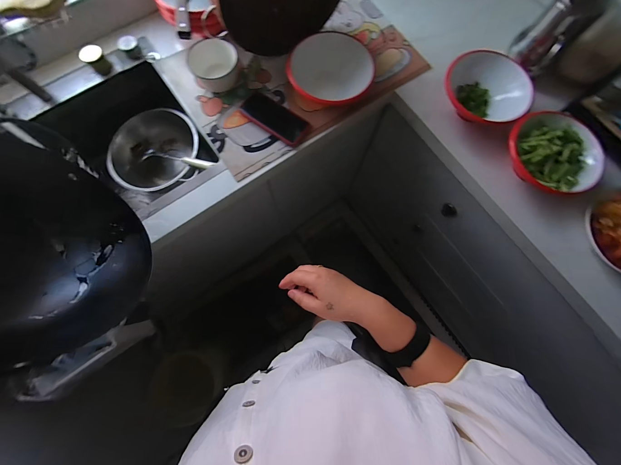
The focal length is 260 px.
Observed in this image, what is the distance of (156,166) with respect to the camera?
31.17 inches

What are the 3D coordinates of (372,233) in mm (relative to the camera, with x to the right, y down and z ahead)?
(328, 4, 1384)

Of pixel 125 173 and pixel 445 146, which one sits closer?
pixel 445 146

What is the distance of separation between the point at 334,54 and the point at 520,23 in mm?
475

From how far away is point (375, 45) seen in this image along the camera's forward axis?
0.705 metres

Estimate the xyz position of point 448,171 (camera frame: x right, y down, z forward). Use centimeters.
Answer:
(37.3, -16.3, 70.6)

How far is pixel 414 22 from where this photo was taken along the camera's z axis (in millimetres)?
738

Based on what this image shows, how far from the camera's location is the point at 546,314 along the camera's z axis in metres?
0.724

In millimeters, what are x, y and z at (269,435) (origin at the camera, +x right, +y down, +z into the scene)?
(-37, 185, 238)

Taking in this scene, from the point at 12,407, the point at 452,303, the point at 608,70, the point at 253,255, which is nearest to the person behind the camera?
the point at 12,407

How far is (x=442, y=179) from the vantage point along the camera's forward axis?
0.739 m

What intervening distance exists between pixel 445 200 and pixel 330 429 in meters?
0.729

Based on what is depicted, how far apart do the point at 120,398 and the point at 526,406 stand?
910 millimetres

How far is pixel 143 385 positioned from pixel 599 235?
4.084ft

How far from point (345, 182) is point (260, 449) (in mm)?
1286

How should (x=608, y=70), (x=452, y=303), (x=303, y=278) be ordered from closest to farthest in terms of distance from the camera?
(x=303, y=278) → (x=608, y=70) → (x=452, y=303)

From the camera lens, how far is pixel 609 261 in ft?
1.838

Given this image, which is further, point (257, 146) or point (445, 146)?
point (445, 146)

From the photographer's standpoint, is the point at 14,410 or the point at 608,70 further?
the point at 608,70

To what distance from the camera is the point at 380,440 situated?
204 mm

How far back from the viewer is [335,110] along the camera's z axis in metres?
0.633

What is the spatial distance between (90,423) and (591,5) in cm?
147.0

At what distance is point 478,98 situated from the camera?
2.122 feet
